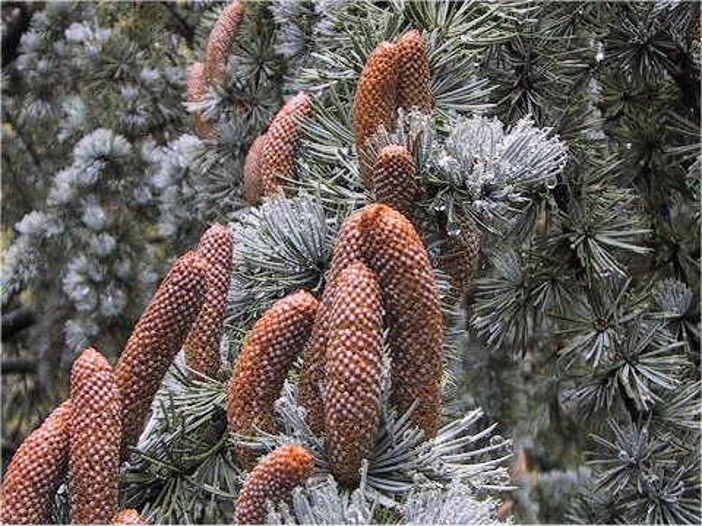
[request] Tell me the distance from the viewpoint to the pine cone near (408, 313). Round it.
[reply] From where the picture was taken, the pine cone near (408, 313) is about 40cm away.
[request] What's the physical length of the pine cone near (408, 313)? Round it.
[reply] The physical length of the pine cone near (408, 313) comes to roughly 6cm.
